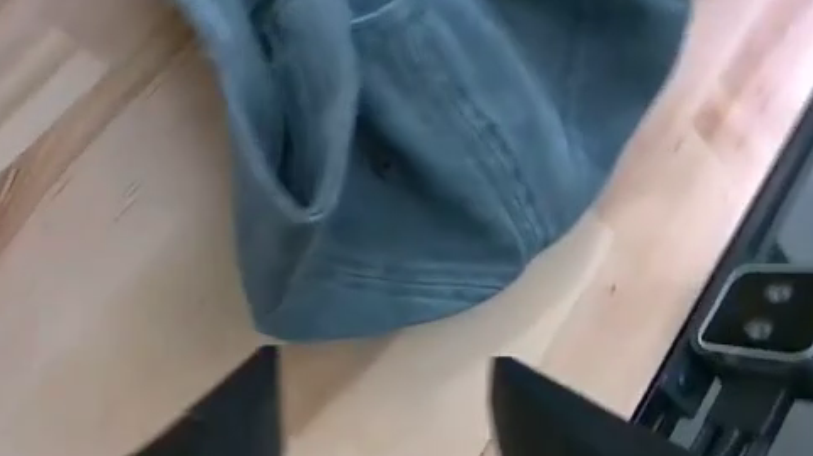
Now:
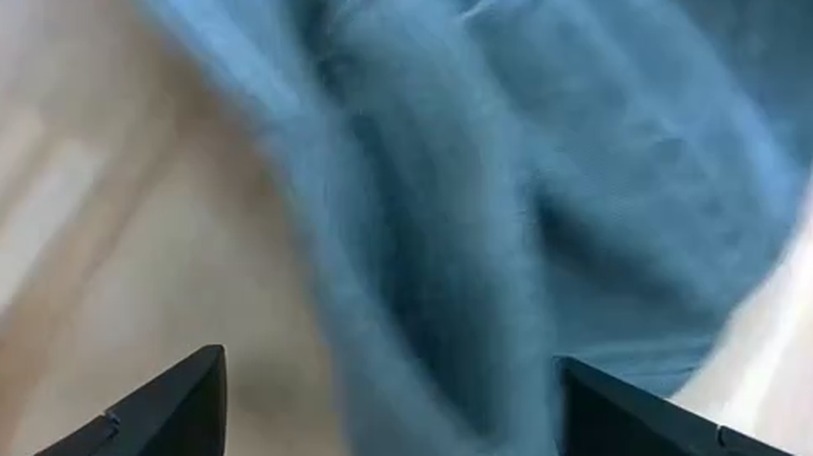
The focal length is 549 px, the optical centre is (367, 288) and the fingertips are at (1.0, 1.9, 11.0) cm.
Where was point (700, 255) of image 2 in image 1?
[505, 206]
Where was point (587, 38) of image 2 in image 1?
[447, 49]
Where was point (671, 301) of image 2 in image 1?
[484, 236]
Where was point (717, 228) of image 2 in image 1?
[519, 189]
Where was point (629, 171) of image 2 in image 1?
[464, 141]
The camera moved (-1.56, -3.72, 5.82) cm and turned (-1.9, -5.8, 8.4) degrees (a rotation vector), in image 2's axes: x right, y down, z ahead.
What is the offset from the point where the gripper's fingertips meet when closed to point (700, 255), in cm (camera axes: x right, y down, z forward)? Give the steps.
Same point in image 1: (505, 206)
Lens distortion: small
With the camera's turn undone = (505, 206) rotated by (1.9, 5.8, -8.4) degrees = (551, 160)
Disparity in x = 551 - 700 = -149 px
Pixels from centre = 551 - 367 = 184 px
Depth = (focal length · move right - pixels from centre · move ahead) / disparity = (549 · (-1.56) - 184 · 5.82) / (-149) = (-856.44 - 1070.88) / (-149) = -1927.32 / (-149) = 12.9 cm
Right of the camera = (x - centre x) · depth / focal length = (700 - 367) · 12.9 / 549 = 7.8 cm
Down from the camera = (y - centre y) · depth / focal length = (255 - 288) · 12.9 / 549 = -0.8 cm
Offset = (right, down, depth) - fingertips = (7.8, -0.8, 12.9) - (1.0, 1.9, 11.0) = (6.8, -2.7, 1.9) cm
Would closing now pinch that exact spot? no
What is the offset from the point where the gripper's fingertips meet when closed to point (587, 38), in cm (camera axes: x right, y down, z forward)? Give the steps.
Same point in image 1: (447, 49)
Lens distortion: small
With the camera's turn undone = (447, 49) rotated by (1.9, 5.8, -8.4) degrees = (468, 9)
Disparity in x = 468 - 587 = -119 px
Pixels from centre = 468 - 367 = 101 px
Depth = (focal length · move right - pixels from centre · move ahead) / disparity = (549 · (-1.56) - 101 · 5.82) / (-119) = (-856.44 - 587.82) / (-119) = -1444.26 / (-119) = 12.1 cm
Right of the camera = (x - centre x) · depth / focal length = (587 - 367) · 12.1 / 549 = 4.8 cm
Down from the camera = (y - centre y) · depth / focal length = (38 - 288) · 12.1 / 549 = -5.5 cm
Offset = (right, down, depth) - fingertips = (4.8, -5.5, 12.1) - (1.0, 1.9, 11.0) = (3.8, -7.4, 1.1) cm
Would closing now pinch that exact spot? no
